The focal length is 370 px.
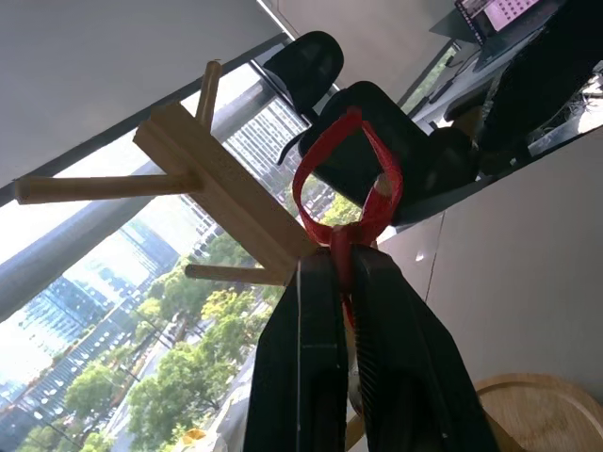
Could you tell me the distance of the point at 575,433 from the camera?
216 mm

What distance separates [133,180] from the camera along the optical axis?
12.4 cm

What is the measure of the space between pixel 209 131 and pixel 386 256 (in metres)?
0.094

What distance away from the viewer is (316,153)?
13.1 cm

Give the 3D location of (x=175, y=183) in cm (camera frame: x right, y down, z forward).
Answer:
(-4.5, -1.6, 13.2)

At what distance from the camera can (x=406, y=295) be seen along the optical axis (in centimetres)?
7.3

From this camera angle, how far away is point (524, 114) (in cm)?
13.4

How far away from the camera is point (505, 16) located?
3.675 ft

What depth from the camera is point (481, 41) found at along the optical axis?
119.4 cm

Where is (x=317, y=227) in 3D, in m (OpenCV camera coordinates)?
(0.005, 0.000, 0.118)

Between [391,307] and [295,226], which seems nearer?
[391,307]

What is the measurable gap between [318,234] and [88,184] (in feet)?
0.241

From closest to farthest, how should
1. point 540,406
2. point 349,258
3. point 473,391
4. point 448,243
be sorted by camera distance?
point 473,391 < point 349,258 < point 540,406 < point 448,243

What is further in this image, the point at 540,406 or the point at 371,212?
the point at 540,406

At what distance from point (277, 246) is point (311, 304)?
0.060 m

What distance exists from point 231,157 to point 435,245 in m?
0.491

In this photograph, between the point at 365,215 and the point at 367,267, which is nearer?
the point at 367,267

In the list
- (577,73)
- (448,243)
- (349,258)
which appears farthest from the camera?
(448,243)

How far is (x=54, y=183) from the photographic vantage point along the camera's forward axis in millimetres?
107

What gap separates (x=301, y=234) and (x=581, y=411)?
0.729 ft

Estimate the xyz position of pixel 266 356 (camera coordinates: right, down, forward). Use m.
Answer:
(-0.006, 0.023, 0.067)

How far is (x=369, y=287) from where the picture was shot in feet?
0.245

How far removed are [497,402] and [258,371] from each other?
0.879ft
